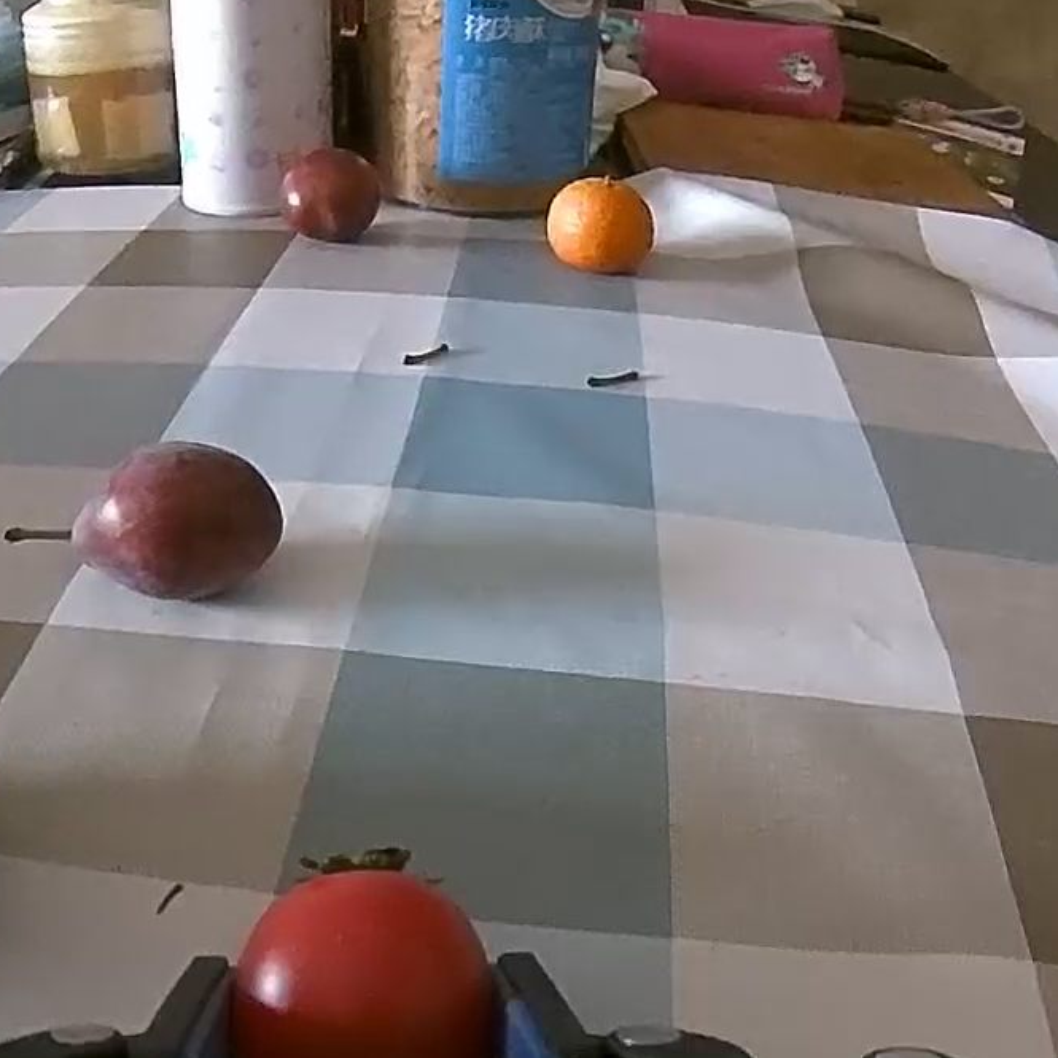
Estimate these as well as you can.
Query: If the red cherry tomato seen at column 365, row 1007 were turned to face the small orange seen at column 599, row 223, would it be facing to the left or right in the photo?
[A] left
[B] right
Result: B
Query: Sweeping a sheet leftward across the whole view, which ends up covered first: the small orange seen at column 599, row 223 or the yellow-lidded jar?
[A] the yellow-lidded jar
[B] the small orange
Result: B
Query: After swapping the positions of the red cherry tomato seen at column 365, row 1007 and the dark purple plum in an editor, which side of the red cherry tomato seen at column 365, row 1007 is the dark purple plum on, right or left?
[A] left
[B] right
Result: B
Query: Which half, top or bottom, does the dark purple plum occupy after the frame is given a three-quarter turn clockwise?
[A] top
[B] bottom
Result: B
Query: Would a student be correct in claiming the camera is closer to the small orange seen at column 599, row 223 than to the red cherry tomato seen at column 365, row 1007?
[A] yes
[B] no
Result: B
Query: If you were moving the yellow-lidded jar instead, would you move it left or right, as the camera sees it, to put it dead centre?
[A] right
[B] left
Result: A
